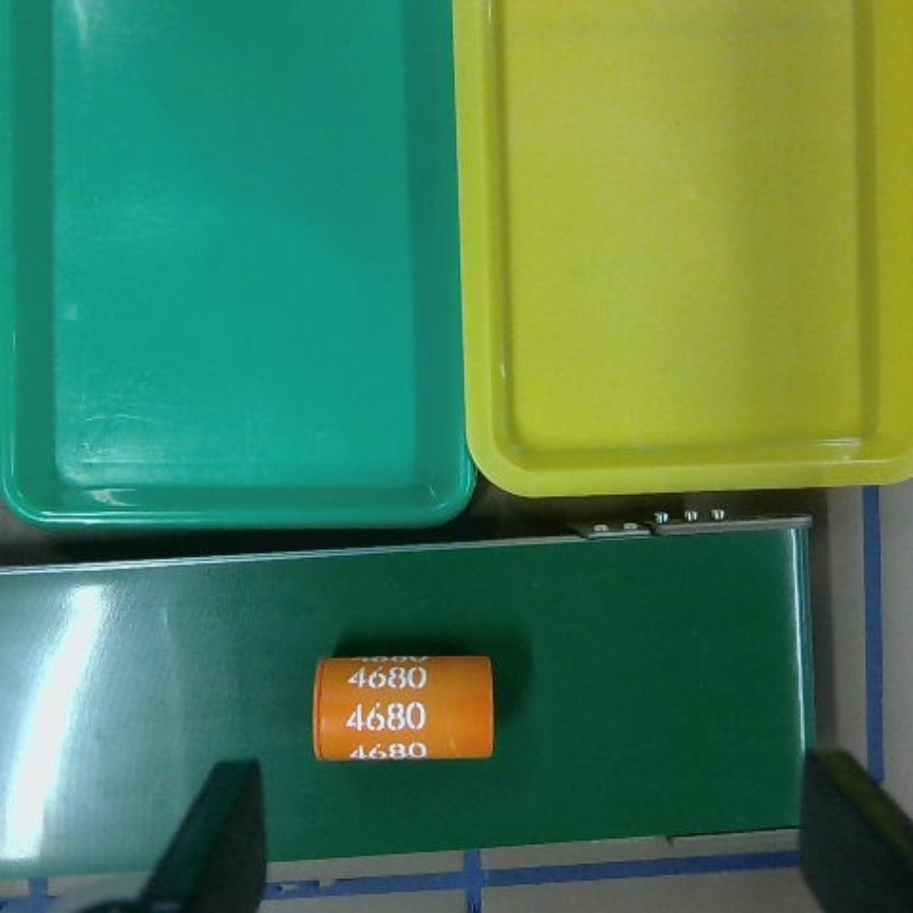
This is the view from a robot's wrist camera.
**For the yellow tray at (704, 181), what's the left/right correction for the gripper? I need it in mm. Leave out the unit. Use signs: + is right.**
126

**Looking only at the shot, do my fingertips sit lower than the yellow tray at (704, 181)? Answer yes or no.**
Yes

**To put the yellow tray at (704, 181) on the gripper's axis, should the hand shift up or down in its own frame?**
up

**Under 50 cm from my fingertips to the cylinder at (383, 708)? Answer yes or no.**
Yes

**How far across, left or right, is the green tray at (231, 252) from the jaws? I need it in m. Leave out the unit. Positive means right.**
-0.141

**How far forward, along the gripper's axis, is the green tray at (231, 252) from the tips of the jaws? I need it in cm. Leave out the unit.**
34.3

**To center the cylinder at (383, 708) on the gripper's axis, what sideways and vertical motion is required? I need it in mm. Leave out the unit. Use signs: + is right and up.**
[-49, -82]

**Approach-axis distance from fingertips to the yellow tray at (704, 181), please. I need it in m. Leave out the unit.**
0.358

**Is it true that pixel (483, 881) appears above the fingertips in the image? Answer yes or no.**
No

